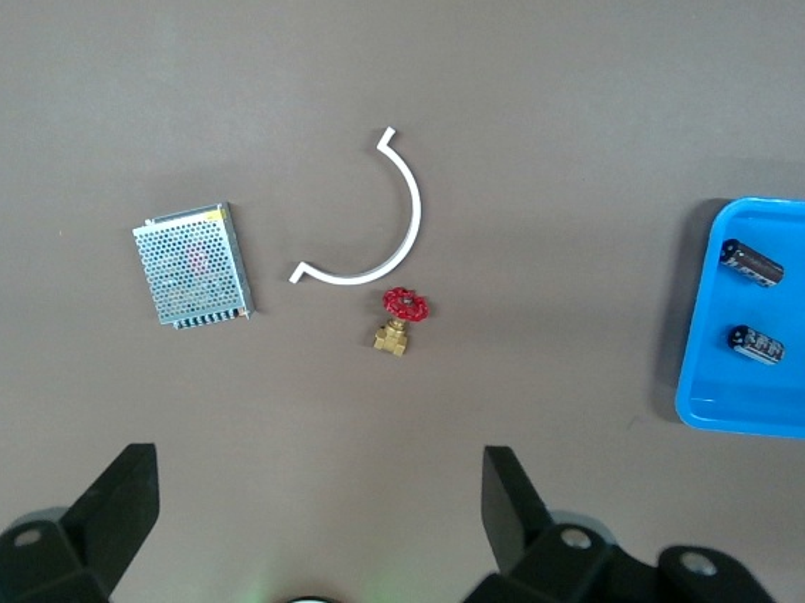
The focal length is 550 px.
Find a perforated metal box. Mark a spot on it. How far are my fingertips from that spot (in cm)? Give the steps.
Where the fingertips would meet: at (319, 476), depth ≈ 16.4 cm
Perforated metal box: at (187, 248), depth ≈ 59.1 cm
Forward = object depth - fingertip depth = 59.1 - 16.4 = 42.7 cm
Right of the fingertips ≈ -16.9 cm
Down from the fingertips ≈ -8.3 cm
Distance = √(forward² + right² + down²) = √(42.7² + (-16.9)² + (-8.3)²) = 46.7 cm
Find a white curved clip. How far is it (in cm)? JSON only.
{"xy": [383, 147], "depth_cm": 57.6}
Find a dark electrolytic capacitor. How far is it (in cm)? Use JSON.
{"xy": [737, 255], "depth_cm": 57.2}
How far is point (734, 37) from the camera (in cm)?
56.7
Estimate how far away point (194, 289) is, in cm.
60.2
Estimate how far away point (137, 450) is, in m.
0.148
